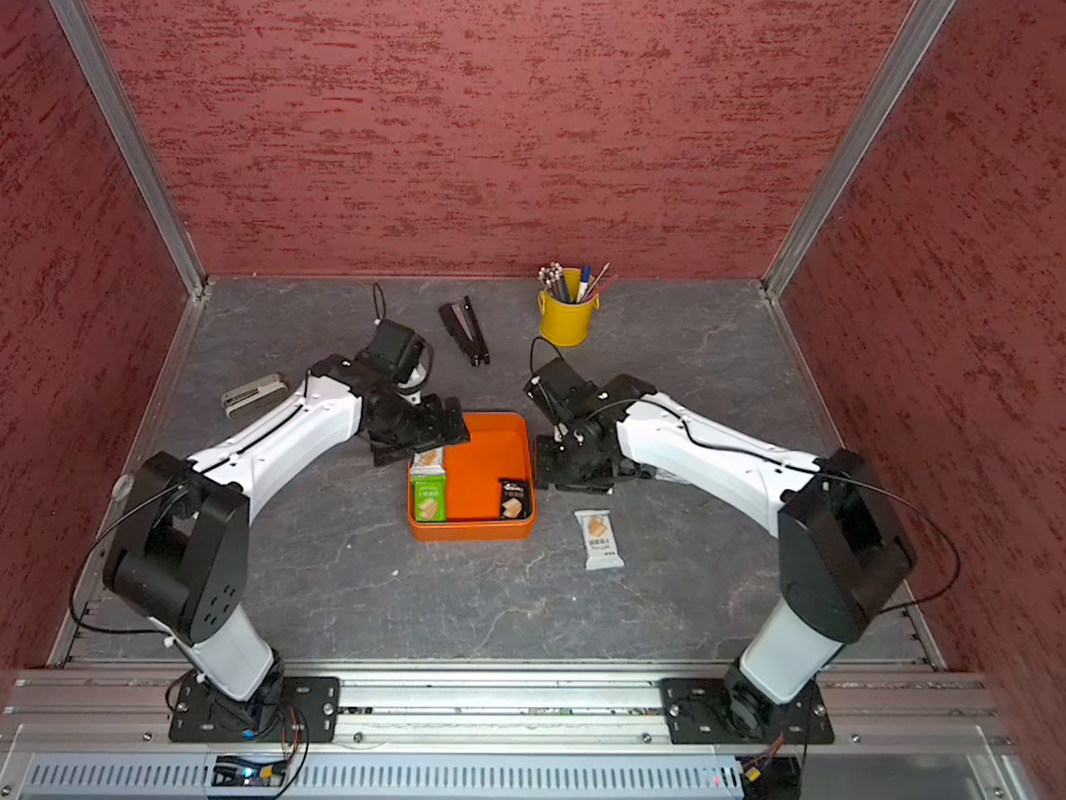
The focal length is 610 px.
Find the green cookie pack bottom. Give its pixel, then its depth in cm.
(430, 490), 91.2 cm
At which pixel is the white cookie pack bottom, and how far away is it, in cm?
(603, 551), 87.6 cm
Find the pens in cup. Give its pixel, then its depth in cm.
(578, 283), 109.6 cm
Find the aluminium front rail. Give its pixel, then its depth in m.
(382, 710), 0.767 m
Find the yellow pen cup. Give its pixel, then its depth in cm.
(564, 324), 111.3 cm
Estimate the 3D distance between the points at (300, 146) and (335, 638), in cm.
76.8
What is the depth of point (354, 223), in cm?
116.5
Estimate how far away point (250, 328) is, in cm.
115.4
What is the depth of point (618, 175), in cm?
107.8
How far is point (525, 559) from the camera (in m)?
0.882
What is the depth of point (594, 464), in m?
0.740
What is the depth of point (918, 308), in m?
0.895
